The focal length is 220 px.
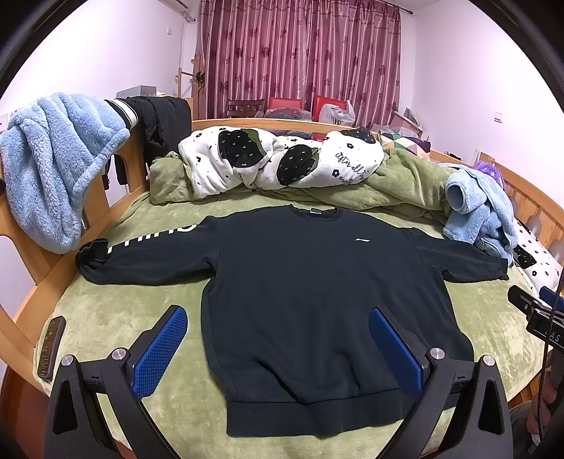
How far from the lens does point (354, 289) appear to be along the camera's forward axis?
0.431m

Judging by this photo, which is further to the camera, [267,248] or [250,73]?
[250,73]

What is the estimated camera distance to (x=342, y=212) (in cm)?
68.9

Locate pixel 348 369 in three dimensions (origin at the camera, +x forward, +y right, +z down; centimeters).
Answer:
(27.5, 10.5, 18.5)

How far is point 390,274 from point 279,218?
0.345m

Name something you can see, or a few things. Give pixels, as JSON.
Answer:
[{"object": "remote", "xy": [50, 347]}]

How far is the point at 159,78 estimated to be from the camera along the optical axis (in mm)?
1285

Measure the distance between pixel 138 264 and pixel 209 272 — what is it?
182mm

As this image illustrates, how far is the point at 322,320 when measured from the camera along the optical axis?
0.364 meters

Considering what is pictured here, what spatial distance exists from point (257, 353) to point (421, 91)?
2.962m

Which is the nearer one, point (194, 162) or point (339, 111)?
point (194, 162)

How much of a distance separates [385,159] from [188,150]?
2.501 ft

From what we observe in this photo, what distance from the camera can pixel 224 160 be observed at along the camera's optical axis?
0.670 m

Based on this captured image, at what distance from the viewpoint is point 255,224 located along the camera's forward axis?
59.1 centimetres

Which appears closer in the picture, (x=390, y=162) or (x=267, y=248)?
(x=267, y=248)

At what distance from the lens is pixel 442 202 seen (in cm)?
65.6

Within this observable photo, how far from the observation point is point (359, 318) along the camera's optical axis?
1.206 ft

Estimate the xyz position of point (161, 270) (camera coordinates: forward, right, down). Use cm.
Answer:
(42.3, -25.6, 5.4)
